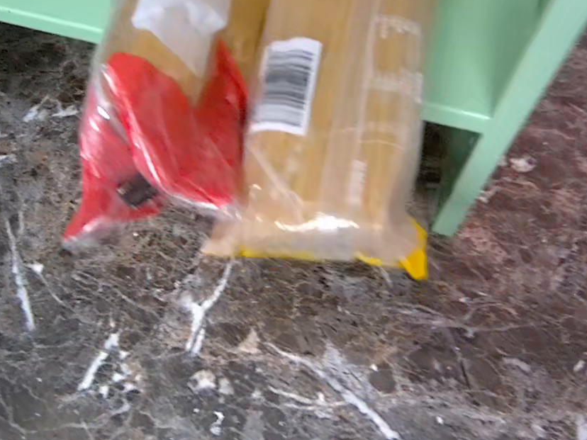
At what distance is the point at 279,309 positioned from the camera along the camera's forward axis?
12.19 inches

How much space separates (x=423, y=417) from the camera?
10.94 inches

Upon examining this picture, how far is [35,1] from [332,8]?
0.168 meters

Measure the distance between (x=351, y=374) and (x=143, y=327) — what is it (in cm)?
13.8

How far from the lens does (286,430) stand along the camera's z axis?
280mm

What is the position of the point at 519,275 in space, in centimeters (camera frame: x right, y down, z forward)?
(14.4, 3.4, 30.7)

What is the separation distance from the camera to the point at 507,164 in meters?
0.340

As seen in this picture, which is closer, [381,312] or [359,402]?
[359,402]

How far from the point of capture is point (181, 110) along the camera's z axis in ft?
0.549

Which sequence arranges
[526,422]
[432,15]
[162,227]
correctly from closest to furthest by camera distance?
[432,15] < [526,422] < [162,227]

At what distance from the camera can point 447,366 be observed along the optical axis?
0.288 m

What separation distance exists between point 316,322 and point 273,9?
179mm

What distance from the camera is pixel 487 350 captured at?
0.290 metres

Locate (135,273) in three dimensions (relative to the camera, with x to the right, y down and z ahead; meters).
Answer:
(-0.109, 0.036, 0.327)

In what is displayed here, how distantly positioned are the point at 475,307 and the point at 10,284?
12.38 inches

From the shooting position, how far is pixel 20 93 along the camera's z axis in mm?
396

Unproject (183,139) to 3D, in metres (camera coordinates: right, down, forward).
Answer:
(-0.039, -0.026, 0.167)

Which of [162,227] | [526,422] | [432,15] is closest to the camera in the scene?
[432,15]

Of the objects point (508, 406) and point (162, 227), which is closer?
point (508, 406)

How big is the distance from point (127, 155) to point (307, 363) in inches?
7.08

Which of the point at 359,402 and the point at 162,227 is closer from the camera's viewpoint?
the point at 359,402

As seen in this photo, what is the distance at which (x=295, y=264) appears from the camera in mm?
321

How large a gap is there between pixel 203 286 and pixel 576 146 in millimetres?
276
